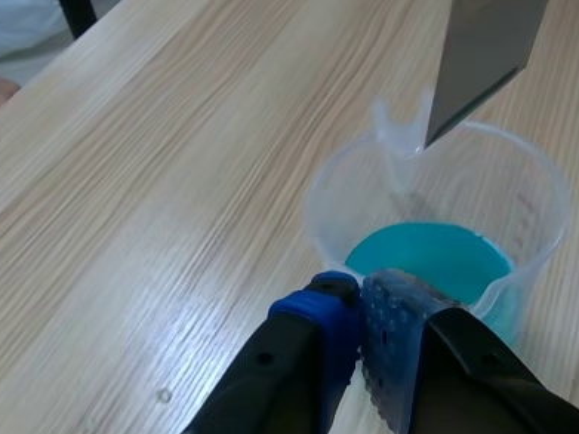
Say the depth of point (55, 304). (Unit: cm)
30.6 cm
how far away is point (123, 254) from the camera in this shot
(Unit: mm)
325 mm
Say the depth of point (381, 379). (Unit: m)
0.109 m
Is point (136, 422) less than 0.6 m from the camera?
yes
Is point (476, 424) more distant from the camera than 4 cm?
yes
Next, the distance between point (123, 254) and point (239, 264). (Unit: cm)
6.6 cm
